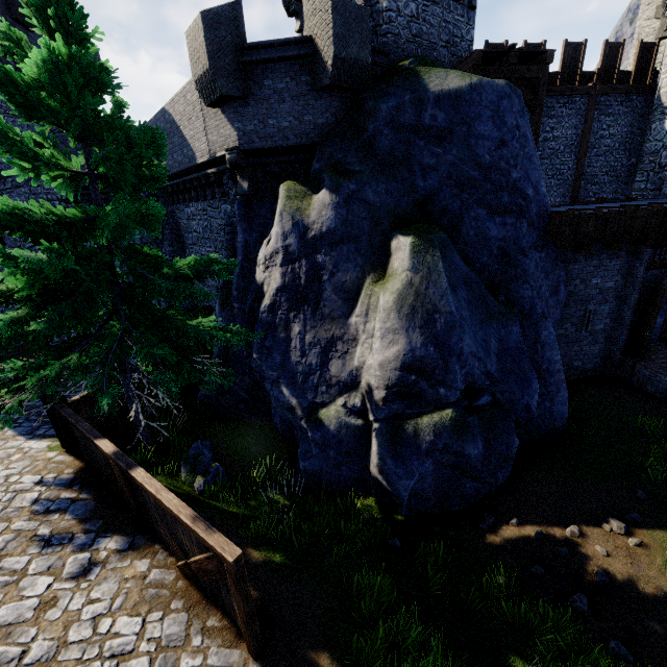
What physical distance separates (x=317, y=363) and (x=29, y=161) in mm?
7004

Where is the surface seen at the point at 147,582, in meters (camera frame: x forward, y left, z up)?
(5.03, 2.80, -3.75)

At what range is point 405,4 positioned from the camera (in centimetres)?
1052

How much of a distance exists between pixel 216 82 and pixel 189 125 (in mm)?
4156

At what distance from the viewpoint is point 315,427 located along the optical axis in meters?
8.46

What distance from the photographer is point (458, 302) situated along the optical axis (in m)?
7.72

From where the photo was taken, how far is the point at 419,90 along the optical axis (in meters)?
9.50

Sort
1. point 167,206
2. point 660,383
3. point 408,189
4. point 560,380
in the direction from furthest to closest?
1. point 167,206
2. point 660,383
3. point 560,380
4. point 408,189

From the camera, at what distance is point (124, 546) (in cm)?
549

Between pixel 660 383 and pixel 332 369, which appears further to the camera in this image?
pixel 660 383

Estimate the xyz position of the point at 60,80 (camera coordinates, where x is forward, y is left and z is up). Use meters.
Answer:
(5.84, 4.77, 4.43)

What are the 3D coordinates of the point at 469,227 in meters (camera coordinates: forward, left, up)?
(9.09, -3.71, 2.88)

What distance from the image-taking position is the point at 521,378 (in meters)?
8.35

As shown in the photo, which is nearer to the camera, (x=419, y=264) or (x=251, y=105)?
(x=419, y=264)

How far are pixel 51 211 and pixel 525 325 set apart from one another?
37.3ft

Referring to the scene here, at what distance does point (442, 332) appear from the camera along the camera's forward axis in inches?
298

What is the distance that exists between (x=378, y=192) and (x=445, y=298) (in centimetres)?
349

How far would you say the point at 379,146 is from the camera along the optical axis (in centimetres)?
922

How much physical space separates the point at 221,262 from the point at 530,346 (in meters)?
8.70

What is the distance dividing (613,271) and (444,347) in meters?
7.75

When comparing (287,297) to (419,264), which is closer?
(419,264)

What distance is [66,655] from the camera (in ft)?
13.7

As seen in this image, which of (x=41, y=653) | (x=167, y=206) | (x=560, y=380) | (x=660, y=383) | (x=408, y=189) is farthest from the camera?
(x=167, y=206)
